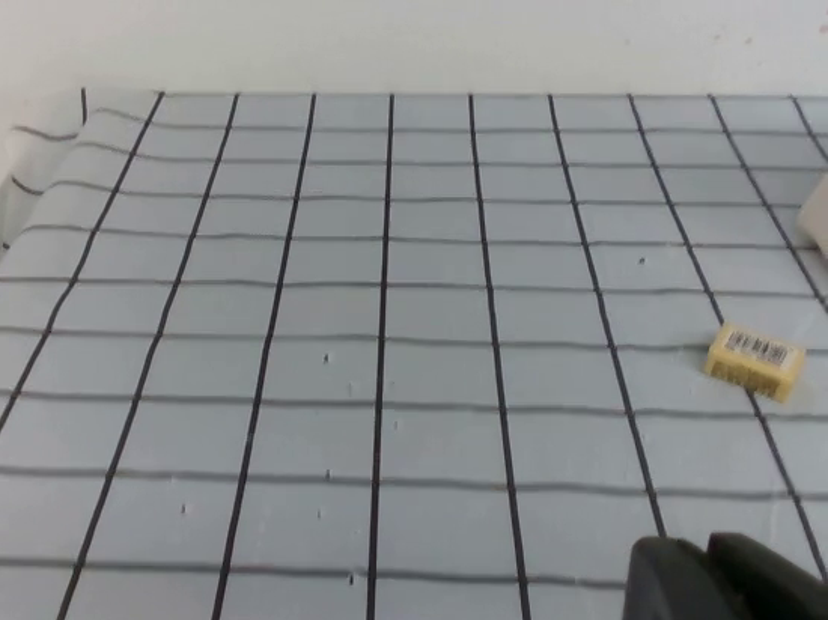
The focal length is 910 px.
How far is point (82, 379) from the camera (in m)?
0.38
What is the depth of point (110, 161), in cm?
51.9
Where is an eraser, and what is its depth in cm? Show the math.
Position in the image: (748, 360)
Edge pixels: (745, 387), (763, 336)
Apparent span = sqrt((763 - 745)^2 + (387 - 336)^2) = 54 px
Actual span ≈ 2.3 cm
Depth = focal length * actual span / apparent span = 910 * 2.3 / 54 = 38.8 cm
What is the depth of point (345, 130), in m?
0.55
